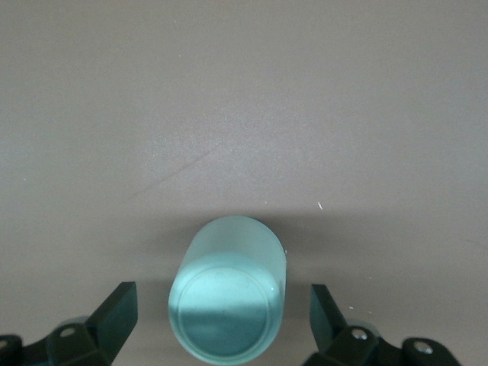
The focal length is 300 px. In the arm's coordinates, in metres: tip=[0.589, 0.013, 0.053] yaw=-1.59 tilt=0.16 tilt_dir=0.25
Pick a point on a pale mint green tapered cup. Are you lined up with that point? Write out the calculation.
Pale mint green tapered cup: at (227, 293)
Spot straight below the gripper: (226, 291)
Gap right in the image: about 0.003 m
Gap up in the image: about 0.008 m
Image right, in the arm's axes = (cos(yaw), sin(yaw)) = (cos(-1.59), sin(-1.59)) = (-0.019, -1.000)
Image up, in the arm's axes = (-sin(yaw), cos(yaw)) = (1.000, -0.019)
Move = gap right * image right + gap up * image up = 0.003 * (-0.019, -1.000) + 0.008 * (1.000, -0.019) = (0.008, -0.003) m
Goal = tip + move = (0.589, 0.013) + (0.008, -0.003) = (0.597, 0.010) m
Distance to move = sqrt(0.008^2 + (-0.003)^2) = 0.009 m
Lined up (within 0.02 m)? 0.009 < 0.02, so yes
